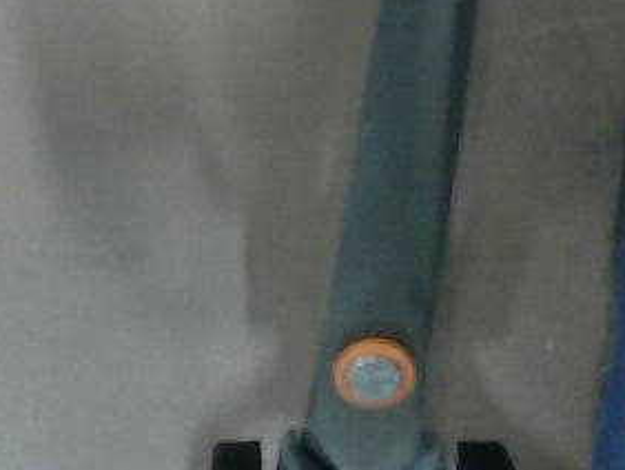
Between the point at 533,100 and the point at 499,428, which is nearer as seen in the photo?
the point at 533,100

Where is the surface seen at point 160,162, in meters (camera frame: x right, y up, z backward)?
(-0.025, 0.012, -0.166)

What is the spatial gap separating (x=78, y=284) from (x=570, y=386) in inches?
3.48

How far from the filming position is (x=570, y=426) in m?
0.191

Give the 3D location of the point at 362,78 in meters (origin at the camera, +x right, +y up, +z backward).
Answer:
(0.008, 0.024, -0.158)

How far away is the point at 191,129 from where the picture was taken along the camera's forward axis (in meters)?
0.163

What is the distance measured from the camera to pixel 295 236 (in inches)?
6.79

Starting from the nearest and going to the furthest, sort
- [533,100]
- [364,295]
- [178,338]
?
1. [364,295]
2. [533,100]
3. [178,338]

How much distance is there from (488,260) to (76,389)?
3.06 inches

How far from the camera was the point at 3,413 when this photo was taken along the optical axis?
192 millimetres

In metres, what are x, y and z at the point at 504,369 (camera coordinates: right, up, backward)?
(0.034, -0.023, -0.185)

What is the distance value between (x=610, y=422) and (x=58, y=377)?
100 mm

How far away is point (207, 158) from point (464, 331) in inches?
2.14

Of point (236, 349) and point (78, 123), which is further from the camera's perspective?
point (236, 349)

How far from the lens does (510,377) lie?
186 millimetres

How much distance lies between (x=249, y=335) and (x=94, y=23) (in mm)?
62

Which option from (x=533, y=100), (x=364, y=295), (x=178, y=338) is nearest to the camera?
(x=364, y=295)

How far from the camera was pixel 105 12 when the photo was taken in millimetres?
153

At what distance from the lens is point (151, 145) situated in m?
0.164

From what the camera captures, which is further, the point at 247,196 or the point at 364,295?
the point at 247,196

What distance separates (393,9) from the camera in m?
0.128

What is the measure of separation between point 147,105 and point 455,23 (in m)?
0.056

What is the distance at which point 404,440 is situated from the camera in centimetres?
14.5
